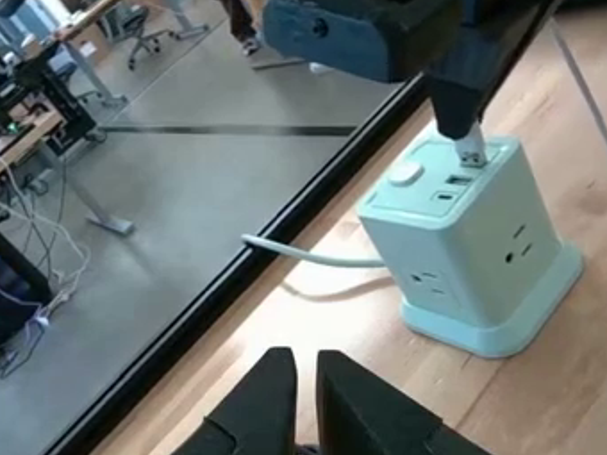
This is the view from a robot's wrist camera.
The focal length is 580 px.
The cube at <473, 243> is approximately 0.084 metres in width.
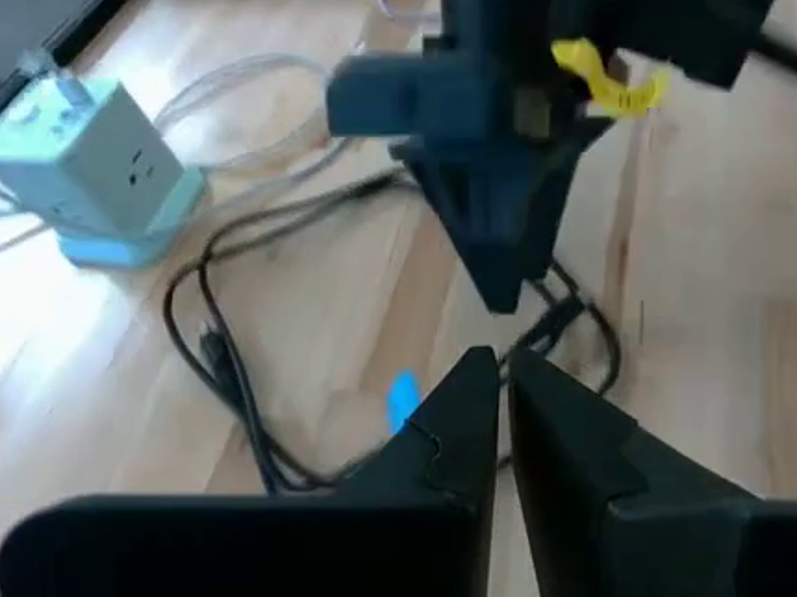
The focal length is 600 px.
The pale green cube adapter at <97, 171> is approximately 0.115 metres in width.
